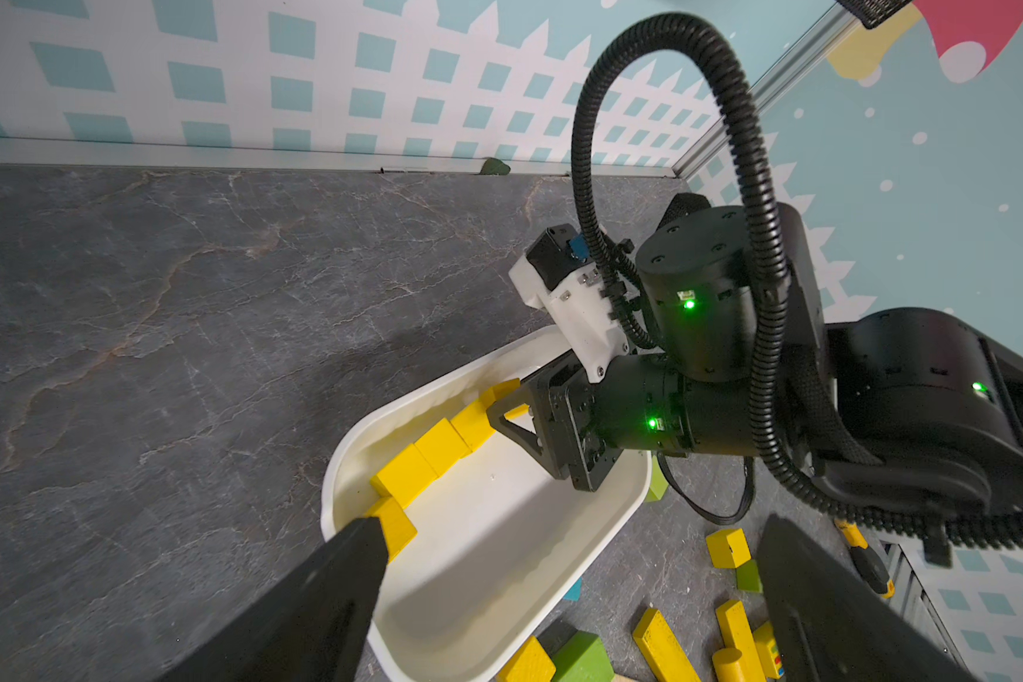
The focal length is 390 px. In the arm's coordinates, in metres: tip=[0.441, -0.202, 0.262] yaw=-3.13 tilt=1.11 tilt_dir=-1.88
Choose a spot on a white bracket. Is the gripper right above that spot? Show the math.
White bracket: pixel (578, 307)
Where the gripper would land: (377, 565)
Offset right in the picture ~ 0.057 m
Offset up in the picture ~ 0.126 m
Picture right, in the arm's axes = (cos(yaw), sin(yaw)) = (cos(-3.13), sin(-3.13)) = (-1.000, -0.012)
Picture up, in the arm's axes = (-sin(yaw), cos(yaw)) = (0.012, -1.000)
Move = offset right * picture right + offset up * picture up = 0.057 * (-1.000, -0.012) + 0.126 * (0.012, -1.000) = (-0.055, -0.127) m
Target = tip + move = (0.441, -0.202) + (-0.055, -0.127) = (0.386, -0.329) m
Distance to move = sqrt((-0.055)**2 + (-0.127)**2) = 0.138 m
Lined up (within 0.02 m)? 0.138 >= 0.02, so no
